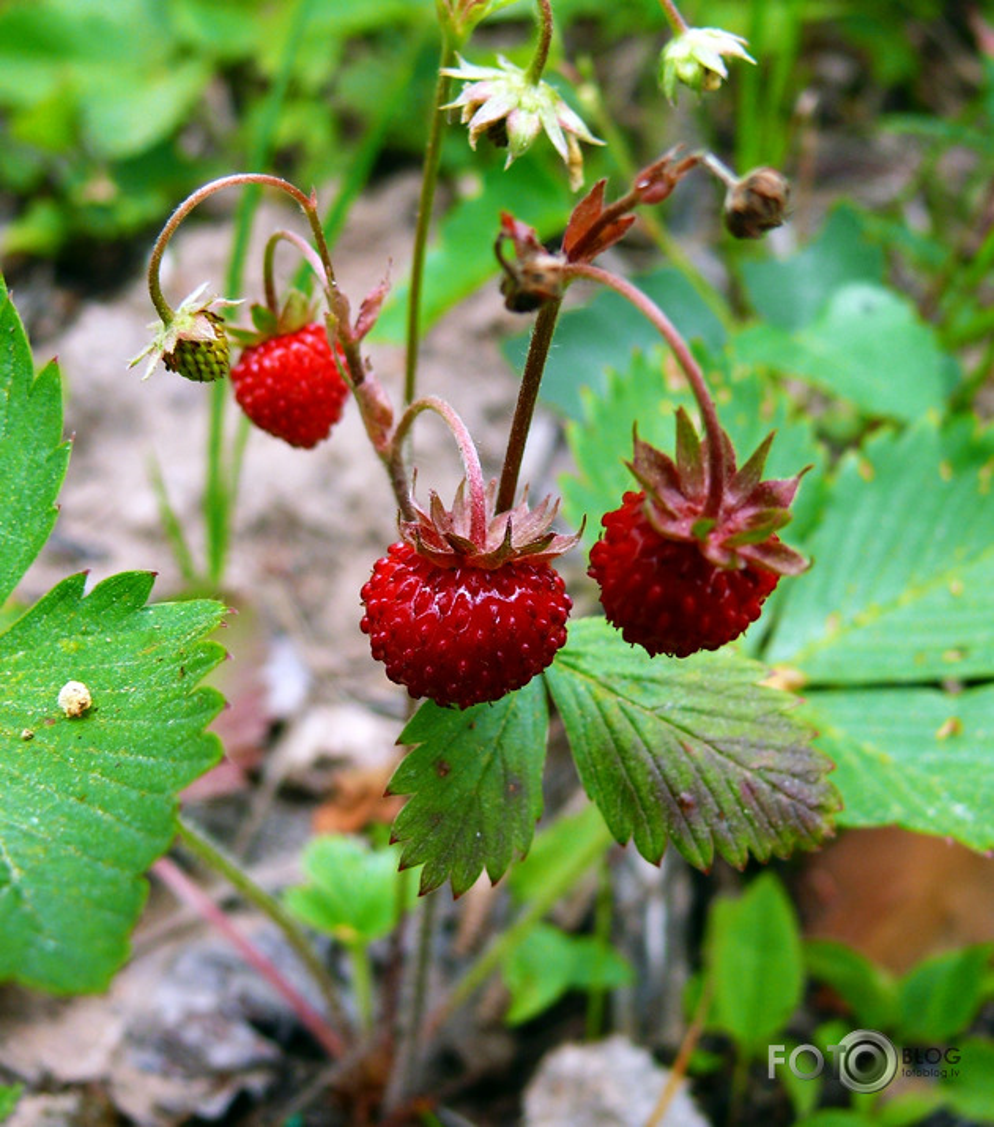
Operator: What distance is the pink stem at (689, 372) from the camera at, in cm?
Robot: 9.3 cm.
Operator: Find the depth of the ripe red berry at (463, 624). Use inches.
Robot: 3.8 in.
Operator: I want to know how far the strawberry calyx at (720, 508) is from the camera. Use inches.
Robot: 3.8 in.
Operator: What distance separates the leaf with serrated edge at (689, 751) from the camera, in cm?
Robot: 10.6 cm.
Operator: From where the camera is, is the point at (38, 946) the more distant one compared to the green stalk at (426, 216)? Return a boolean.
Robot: False
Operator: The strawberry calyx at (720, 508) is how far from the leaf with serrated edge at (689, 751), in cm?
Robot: 1.9 cm.
